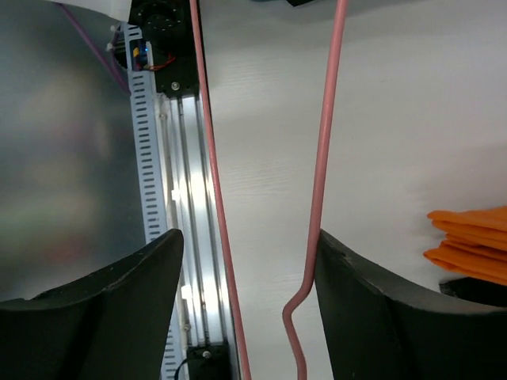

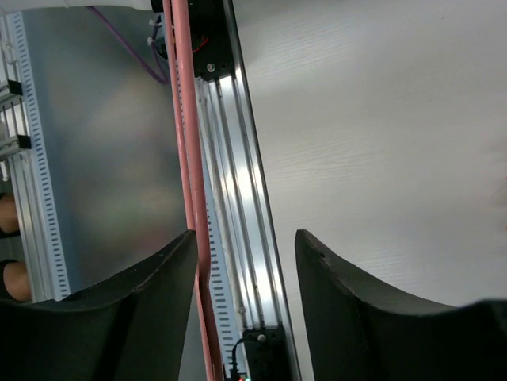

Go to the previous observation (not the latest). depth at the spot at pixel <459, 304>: 67mm
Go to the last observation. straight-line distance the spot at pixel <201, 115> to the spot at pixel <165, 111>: 76mm
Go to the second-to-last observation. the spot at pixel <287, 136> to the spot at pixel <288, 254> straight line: 188mm
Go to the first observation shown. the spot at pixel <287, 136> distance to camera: 496mm
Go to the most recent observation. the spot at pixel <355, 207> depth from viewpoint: 440mm
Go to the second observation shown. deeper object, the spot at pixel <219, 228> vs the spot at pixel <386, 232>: the spot at pixel <219, 228>
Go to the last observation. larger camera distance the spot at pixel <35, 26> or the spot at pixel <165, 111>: the spot at pixel <35, 26>
